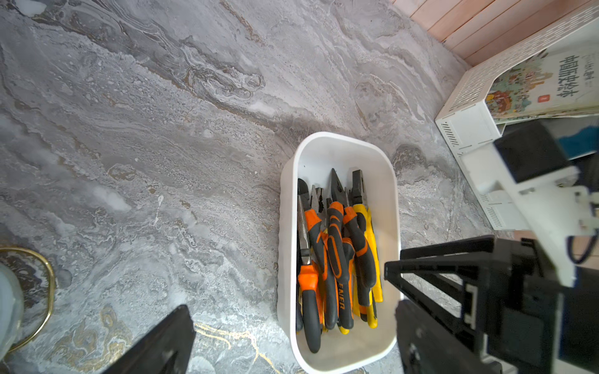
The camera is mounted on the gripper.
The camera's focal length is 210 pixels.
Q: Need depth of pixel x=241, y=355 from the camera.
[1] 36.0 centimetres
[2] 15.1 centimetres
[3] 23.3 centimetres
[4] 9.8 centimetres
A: [3] 23.3 centimetres
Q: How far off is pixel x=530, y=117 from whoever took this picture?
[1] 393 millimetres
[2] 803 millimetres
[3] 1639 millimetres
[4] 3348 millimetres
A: [1] 393 millimetres
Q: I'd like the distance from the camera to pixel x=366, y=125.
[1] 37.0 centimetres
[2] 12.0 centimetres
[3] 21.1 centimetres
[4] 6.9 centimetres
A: [1] 37.0 centimetres
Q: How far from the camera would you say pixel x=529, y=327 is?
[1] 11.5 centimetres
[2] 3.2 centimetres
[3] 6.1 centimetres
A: [1] 11.5 centimetres
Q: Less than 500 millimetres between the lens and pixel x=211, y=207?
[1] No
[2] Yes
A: [2] Yes
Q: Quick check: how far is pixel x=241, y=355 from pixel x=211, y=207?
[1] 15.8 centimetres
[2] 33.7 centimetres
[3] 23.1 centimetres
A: [1] 15.8 centimetres
